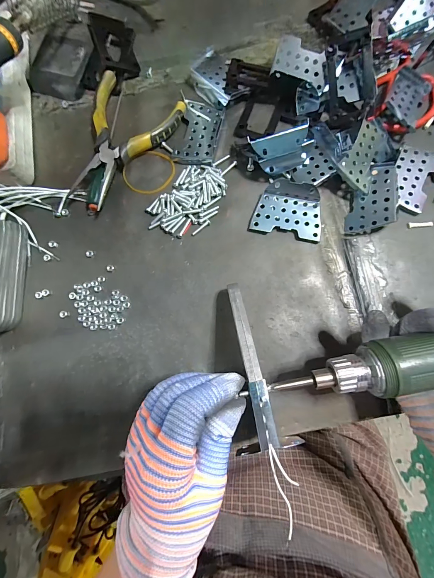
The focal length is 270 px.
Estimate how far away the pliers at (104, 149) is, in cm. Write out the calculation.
Opposite edges: (115, 75), (56, 216)
Real size across the line of sight ≈ 16.4 cm
Size in pixels = √((115 - 56)² + (216 - 75)²) = 153 px
Depth = focal length × real size / size in pixels = 270 × 16.4 / 153 = 28.9 cm
